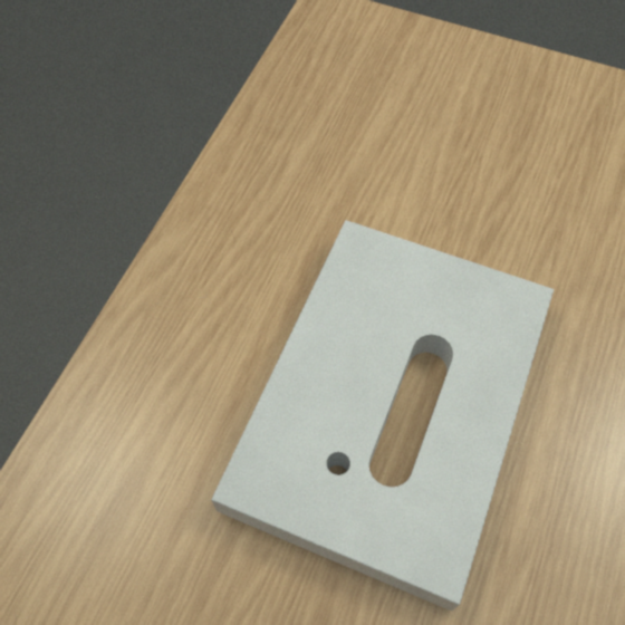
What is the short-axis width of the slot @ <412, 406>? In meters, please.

0.025 meters

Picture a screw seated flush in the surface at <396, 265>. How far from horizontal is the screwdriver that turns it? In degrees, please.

90°

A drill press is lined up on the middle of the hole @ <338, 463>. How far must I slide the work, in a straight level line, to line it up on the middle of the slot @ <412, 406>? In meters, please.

0.057 meters

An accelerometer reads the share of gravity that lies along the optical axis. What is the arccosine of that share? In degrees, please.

29°

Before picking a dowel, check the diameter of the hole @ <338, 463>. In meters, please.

0.014 meters

